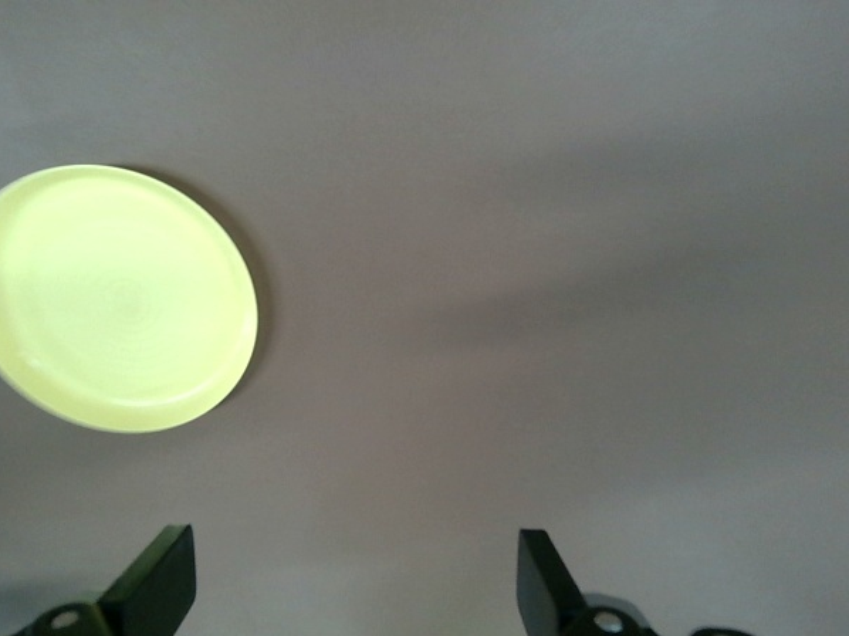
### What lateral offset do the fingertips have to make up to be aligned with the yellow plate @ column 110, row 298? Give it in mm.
left: 182

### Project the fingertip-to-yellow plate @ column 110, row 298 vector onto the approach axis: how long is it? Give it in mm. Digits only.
217

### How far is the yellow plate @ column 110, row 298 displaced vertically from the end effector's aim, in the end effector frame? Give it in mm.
up: 65

